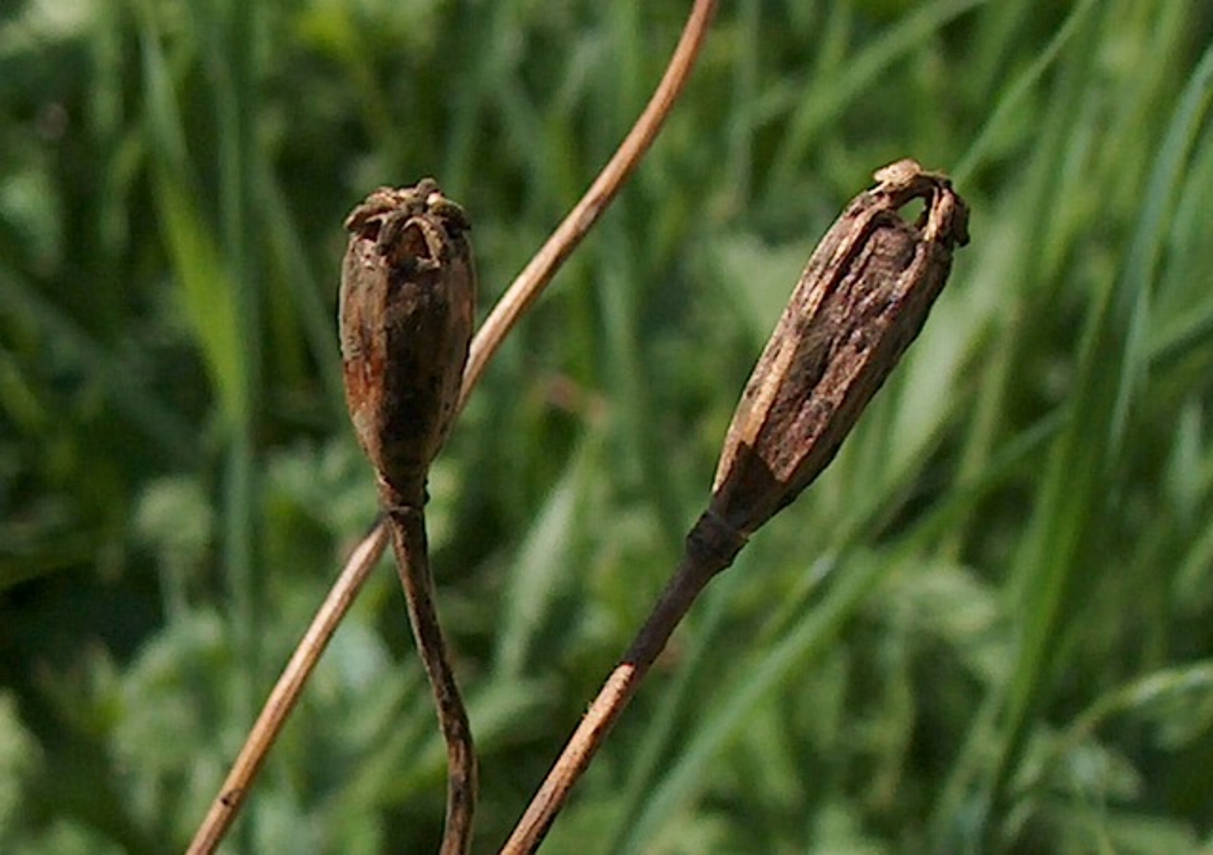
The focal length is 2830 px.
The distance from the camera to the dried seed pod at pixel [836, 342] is 5 in.
